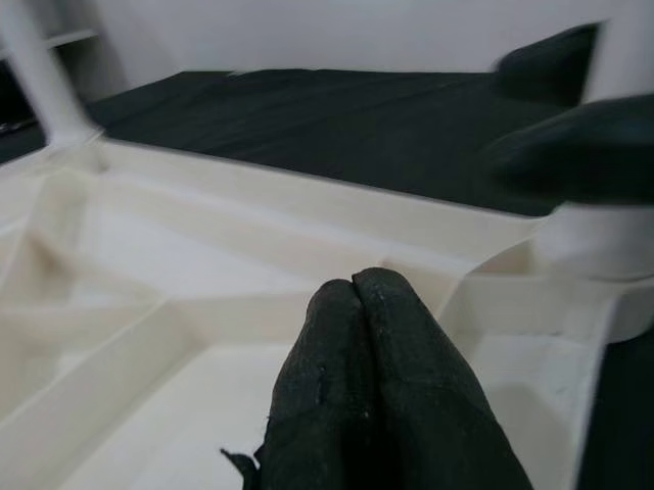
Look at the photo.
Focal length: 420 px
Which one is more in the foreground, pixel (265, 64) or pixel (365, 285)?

Pixel (365, 285).

